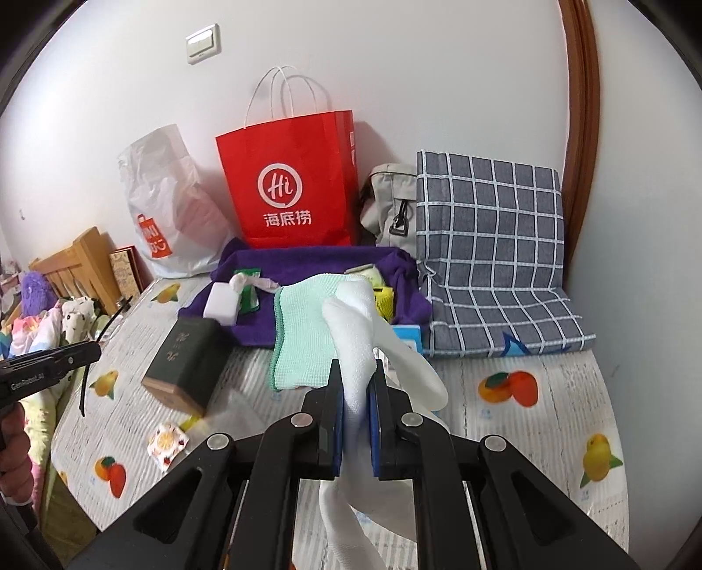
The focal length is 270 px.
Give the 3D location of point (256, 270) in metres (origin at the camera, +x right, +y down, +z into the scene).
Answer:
(-0.193, -0.054, 0.495)

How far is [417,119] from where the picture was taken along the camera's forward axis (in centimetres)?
43.3

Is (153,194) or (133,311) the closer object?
(153,194)

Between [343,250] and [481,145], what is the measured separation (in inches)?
14.13

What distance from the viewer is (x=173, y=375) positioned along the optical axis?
0.831 feet

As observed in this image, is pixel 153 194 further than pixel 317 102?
No

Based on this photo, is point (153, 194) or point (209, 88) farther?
point (209, 88)

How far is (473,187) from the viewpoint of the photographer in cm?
35.8

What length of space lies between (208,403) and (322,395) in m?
0.291

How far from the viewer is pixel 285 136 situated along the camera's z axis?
1.215 feet

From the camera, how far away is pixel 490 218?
365 mm

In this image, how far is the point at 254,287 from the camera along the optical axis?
45.1 centimetres

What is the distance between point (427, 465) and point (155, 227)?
1.835 ft

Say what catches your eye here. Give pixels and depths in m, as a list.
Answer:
- small patterned pouch [167, 441]: 0.244 m
- dark green box [184, 364]: 0.266 m
- checked cushion [492, 254]: 0.385 m
- mint-green cuff [303, 338]: 0.151 m

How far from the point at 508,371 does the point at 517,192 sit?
27.9 cm

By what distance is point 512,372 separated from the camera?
0.295 metres

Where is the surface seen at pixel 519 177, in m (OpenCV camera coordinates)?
(0.266, -0.198, 0.352)

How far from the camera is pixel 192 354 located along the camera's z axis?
0.278 meters
